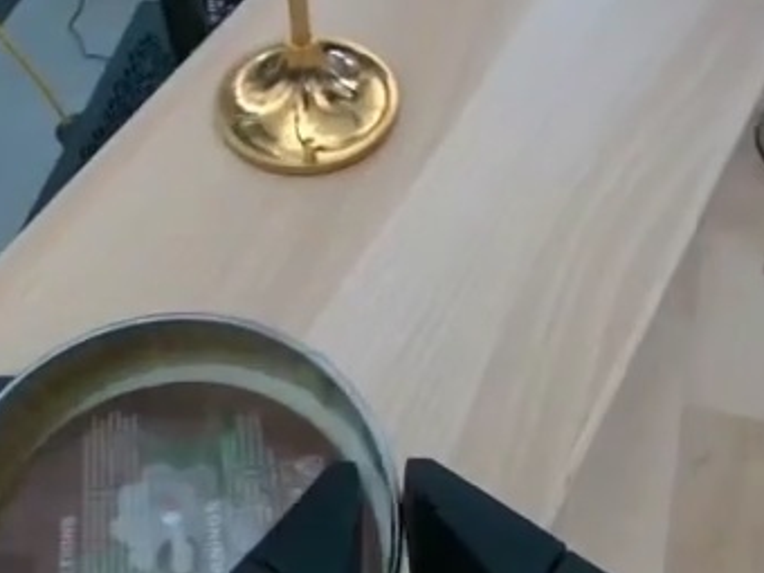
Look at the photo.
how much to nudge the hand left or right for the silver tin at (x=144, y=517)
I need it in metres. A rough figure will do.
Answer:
0.04 metres to the left.
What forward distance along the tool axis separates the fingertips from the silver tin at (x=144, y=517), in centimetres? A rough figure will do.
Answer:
2 centimetres.
